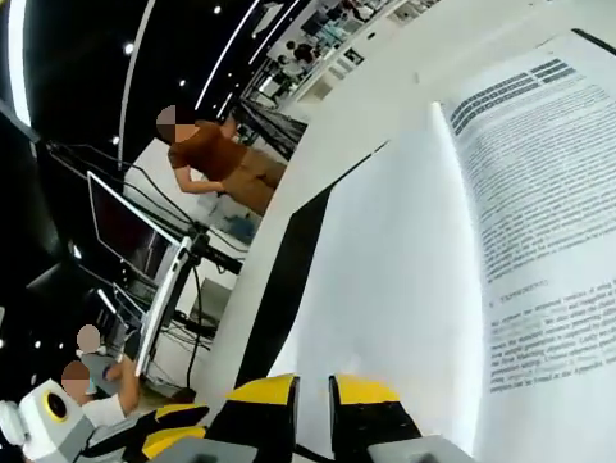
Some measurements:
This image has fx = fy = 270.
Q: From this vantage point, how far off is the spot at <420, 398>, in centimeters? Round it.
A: 10 centimeters
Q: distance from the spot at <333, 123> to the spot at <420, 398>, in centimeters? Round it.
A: 59 centimeters
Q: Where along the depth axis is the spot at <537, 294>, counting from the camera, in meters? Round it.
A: 0.08 meters
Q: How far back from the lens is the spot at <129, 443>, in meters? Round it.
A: 0.13 meters
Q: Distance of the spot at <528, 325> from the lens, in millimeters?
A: 78 millimeters
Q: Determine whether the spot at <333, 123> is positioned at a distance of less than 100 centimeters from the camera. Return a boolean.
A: True
